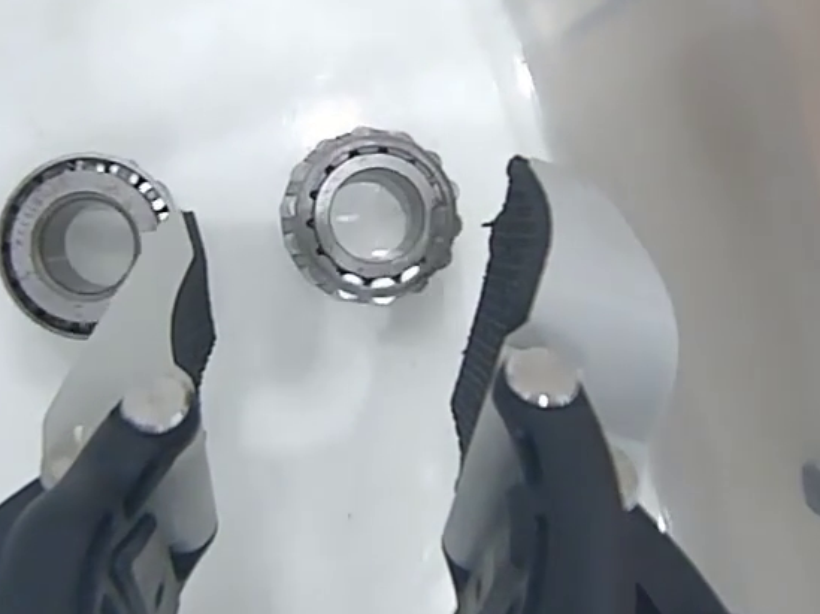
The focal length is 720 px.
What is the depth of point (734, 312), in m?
0.12
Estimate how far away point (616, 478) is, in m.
0.08
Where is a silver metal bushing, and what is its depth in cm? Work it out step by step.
Location: (371, 223)
Opposite edges: (309, 277), (433, 153)
Apparent size = √((433 - 309)² + (277 - 153)²) = 175 px
Physical size ≈ 3.6 cm
Distance from the camera = focal length × physical size / apparent size = 720 × 3.6 / 175 = 14.8 cm
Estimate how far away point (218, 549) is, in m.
0.16
